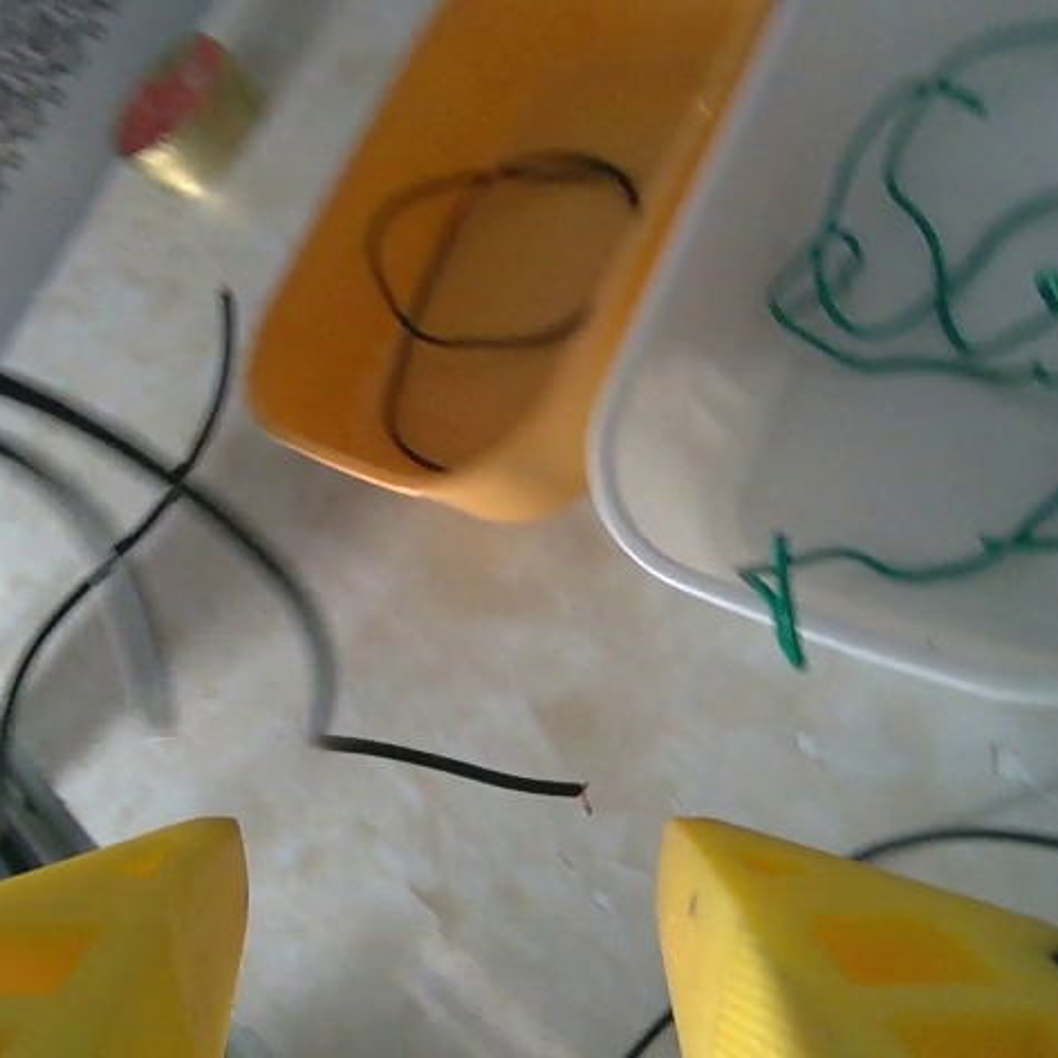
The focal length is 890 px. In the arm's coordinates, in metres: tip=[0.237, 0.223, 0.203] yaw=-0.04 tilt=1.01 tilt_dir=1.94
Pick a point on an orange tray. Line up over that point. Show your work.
Orange tray: pixel (617, 72)
Where the gripper would land: (832, 908)
Gap right in the image ≈ -0.027 m
Gap up in the image ≈ 0.347 m
Image right, in the arm's axes = (cos(yaw), sin(yaw)) = (cos(-0.04), sin(-0.04)) = (0.999, -0.040)
Image up, in the arm's axes = (-sin(yaw), cos(yaw)) = (0.040, 0.999)
Move = gap right · image right + gap up · image up = -0.027 · (0.999, -0.040) + 0.347 · (0.040, 0.999) = (-0.013, 0.348) m
New position = tip + move = (0.237, 0.223) + (-0.013, 0.348) = (0.224, 0.571) m
Distance to move = √((-0.013)² + 0.348²) = 0.348 m
Lined up already (within 0.02 m)? 0.348 ≥ 0.02, so no
